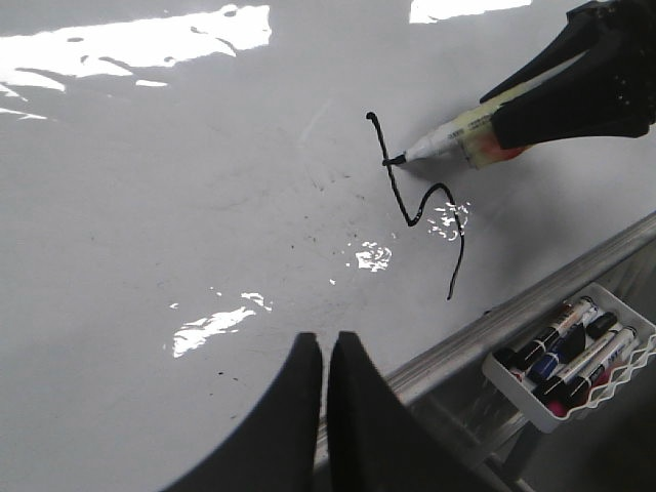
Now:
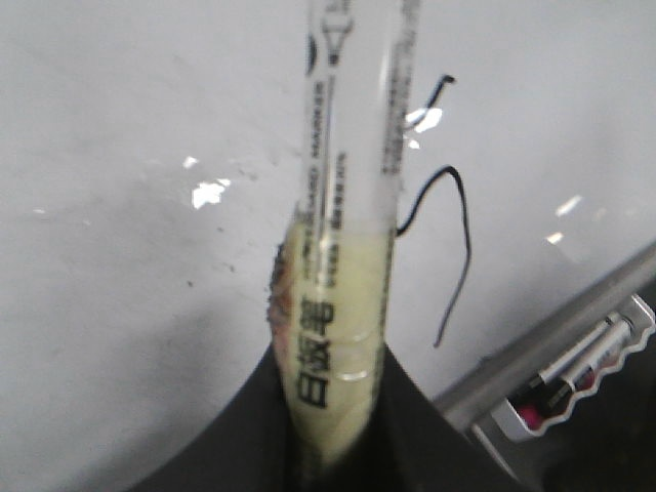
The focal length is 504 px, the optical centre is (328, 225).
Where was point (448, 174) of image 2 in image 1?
[440, 188]
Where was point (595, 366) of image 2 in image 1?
[606, 364]
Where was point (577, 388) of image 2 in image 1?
[593, 383]
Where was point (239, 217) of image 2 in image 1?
[317, 212]
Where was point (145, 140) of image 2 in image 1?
[266, 170]
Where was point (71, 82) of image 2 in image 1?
[231, 143]
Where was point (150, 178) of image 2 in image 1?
[270, 190]
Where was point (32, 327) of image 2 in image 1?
[221, 267]
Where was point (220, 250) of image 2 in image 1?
[309, 230]
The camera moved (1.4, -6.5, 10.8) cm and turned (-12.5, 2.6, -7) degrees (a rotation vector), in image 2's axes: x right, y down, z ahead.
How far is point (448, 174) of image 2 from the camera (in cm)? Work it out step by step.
Same point in image 1: (440, 188)
Lens distortion: small
Without the rotation = (440, 188) rotated by (12.5, -2.6, 7) degrees = (431, 88)
Shift in y = 88 − 174 = -86 px
Pixels from centre = 88 − 225 = -137 px
Depth = (focal length × move down − pixels from centre × move ahead) ÷ shift = (504 × (-6.5) − (-137) × 10.8) ÷ (-86) = (-3276 − (-1479.6)) ÷ (-86) = -1796.4 ÷ (-86) = 20.9 cm
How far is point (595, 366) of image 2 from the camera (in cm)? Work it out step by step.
Same point in image 1: (606, 364)
Lens distortion: small
Without the rotation = (606, 364) rotated by (12.5, -2.6, 7) degrees = (555, 278)
Shift in y = 278 − 366 = -88 px
Pixels from centre = 278 − 225 = 53 px
Depth = (focal length × move down − pixels from centre × move ahead) ÷ shift = (504 × (-6.5) − 53 × 10.8) ÷ (-88) = (-3276 − 572.4) ÷ (-88) = -3848.4 ÷ (-88) = 43.7 cm
